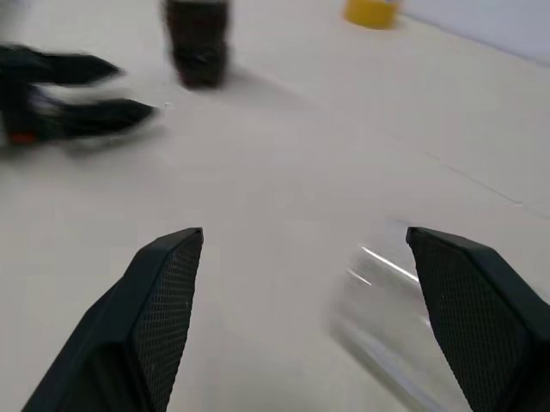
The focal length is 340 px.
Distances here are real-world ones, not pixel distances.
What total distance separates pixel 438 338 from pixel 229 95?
31.0 centimetres

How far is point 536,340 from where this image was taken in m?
0.06

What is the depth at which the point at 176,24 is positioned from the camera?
0.970ft

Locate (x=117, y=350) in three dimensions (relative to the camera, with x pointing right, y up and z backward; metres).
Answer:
(-0.026, -0.024, -0.056)

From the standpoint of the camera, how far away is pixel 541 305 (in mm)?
61

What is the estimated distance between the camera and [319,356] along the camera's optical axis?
6.69 inches

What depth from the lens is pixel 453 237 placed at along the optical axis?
8.5cm

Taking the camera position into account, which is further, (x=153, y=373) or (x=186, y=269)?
(x=186, y=269)

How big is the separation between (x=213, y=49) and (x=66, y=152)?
162mm

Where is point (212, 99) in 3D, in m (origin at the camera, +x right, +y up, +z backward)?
(-0.058, 0.109, -0.335)

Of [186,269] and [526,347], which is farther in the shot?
[186,269]

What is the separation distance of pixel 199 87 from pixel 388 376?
0.30 m

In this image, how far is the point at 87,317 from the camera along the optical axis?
0.200 ft

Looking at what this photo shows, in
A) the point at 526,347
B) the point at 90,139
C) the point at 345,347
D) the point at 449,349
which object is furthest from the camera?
the point at 90,139

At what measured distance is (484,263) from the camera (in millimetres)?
70

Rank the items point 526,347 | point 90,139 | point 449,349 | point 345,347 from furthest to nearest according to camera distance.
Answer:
point 90,139 > point 345,347 > point 449,349 > point 526,347

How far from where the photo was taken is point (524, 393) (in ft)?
0.19

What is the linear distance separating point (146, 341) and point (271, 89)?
33.4 cm

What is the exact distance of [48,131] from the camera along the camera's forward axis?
0.25 m

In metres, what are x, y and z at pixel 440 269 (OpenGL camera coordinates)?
(0.042, -0.016, -0.084)

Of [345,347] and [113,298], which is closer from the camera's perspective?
[113,298]

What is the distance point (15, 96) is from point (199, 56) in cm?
15.5
